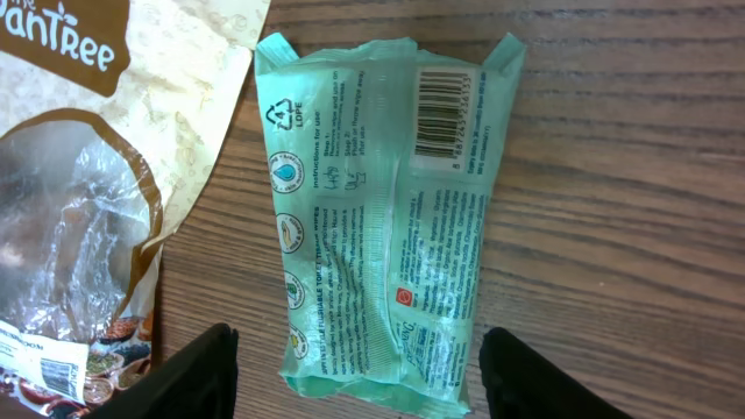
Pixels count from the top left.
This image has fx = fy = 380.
Give the up/down error between the gripper's forward axis and the green packet, measured in the wrist camera view.
A: up: 5.1 centimeters B: down: 5.1 centimeters
A

Ignoring left-right and up-down, how far ahead of the fingers along the gripper's axis is the white barcode label at [444, 103]?
A: 1.4 centimeters B: 2.3 centimeters C: 3.7 centimeters D: 6.1 centimeters
C

Verify: TCP axis passes within 3 centimeters of the white barcode label at [444, 103].
A: Yes B: No
B

move needed by the fingertips to reach the printed snack bag at [122, 69], gripper frame
A: left: 9.2 centimeters, up: 6.0 centimeters, forward: 7.6 centimeters B: right: 9.2 centimeters, up: 6.0 centimeters, forward: 7.6 centimeters C: right: 9.2 centimeters, down: 6.0 centimeters, forward: 7.6 centimeters D: left: 9.2 centimeters, down: 6.0 centimeters, forward: 7.6 centimeters
A

Along the direction of approach, how far does the green packet lie ahead of the tips?
A: 3.8 centimeters B: 1.7 centimeters
A

